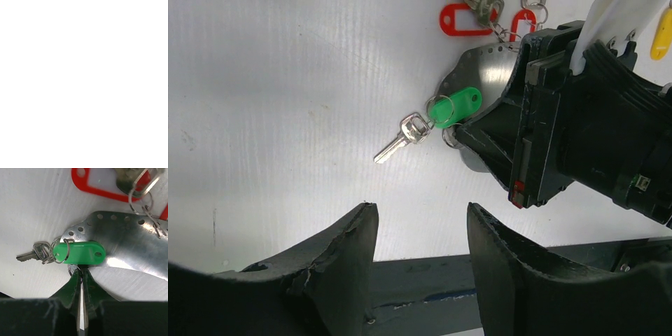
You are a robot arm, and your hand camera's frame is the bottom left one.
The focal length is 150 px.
Operator: How far from the camera would you say point x=96, y=213 is?
Robot: About 110 mm
Operator: How far from the camera would you say point x=92, y=190 is?
Robot: About 102 mm
Operator: How far from the camera would you say the green-tagged key at x=79, y=252 is?
Robot: About 131 mm
Operator: How far from the camera would you say point x=47, y=175 is?
Robot: About 104 mm
Operator: How far from the camera would you say point x=111, y=224 is?
Robot: About 113 mm
